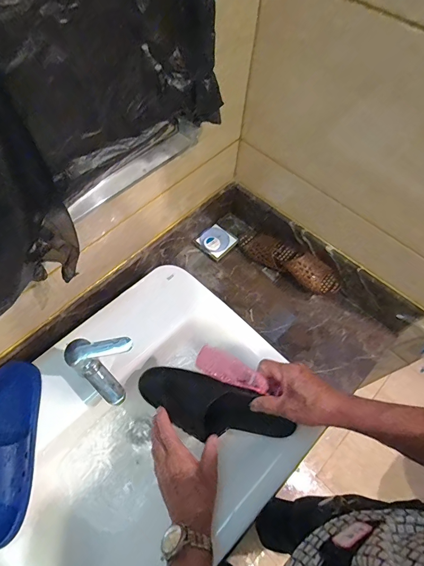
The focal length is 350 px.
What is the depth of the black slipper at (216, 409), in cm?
60.3
